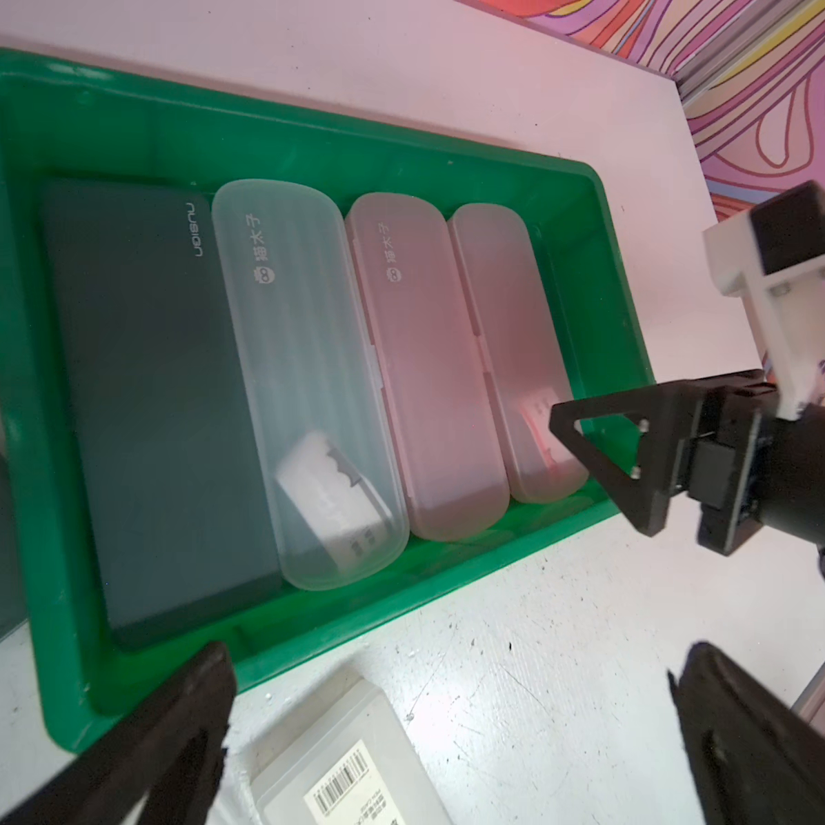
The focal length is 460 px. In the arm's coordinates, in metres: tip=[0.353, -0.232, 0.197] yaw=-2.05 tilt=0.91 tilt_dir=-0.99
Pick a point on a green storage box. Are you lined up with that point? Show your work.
Green storage box: pixel (50, 118)
Spot straight below the gripper: (284, 603)
Offset right in the picture ~ -0.116 m
Offset up in the picture ~ 0.185 m
Picture right, in the arm's axes = (cos(yaw), sin(yaw)) = (cos(-2.05), sin(-2.05)) = (-0.461, -0.887)
Picture up, in the arm's axes = (-sin(yaw), cos(yaw)) = (0.887, -0.461)
Move = offset right * picture right + offset up * picture up = -0.116 * (-0.461, -0.887) + 0.185 * (0.887, -0.461) = (0.218, 0.018) m
Target = tip + move = (0.353, -0.232) + (0.218, 0.018) = (0.571, -0.214) m
Length of the move = sqrt(0.218**2 + 0.018**2) = 0.219 m
Lined up (within 0.02 m)? 0.219 >= 0.02, so no
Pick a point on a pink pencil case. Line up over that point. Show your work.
Pink pencil case: pixel (436, 394)
Spot straight below the gripper: (284, 603)
Offset right in the picture ~ 0.086 m
Offset up in the picture ~ 0.114 m
Picture right, in the arm's axes = (cos(yaw), sin(yaw)) = (cos(-2.05), sin(-2.05)) = (-0.461, -0.887)
Picture up, in the arm's axes = (-sin(yaw), cos(yaw)) = (0.887, -0.461)
Move = offset right * picture right + offset up * picture up = 0.086 * (-0.461, -0.887) + 0.114 * (0.887, -0.461) = (0.061, -0.129) m
Target = tip + move = (0.353, -0.232) + (0.061, -0.129) = (0.414, -0.361) m
Length of the move = sqrt(0.061**2 + (-0.129)**2) = 0.143 m
Lined up already (within 0.02 m)? 0.143 >= 0.02, so no
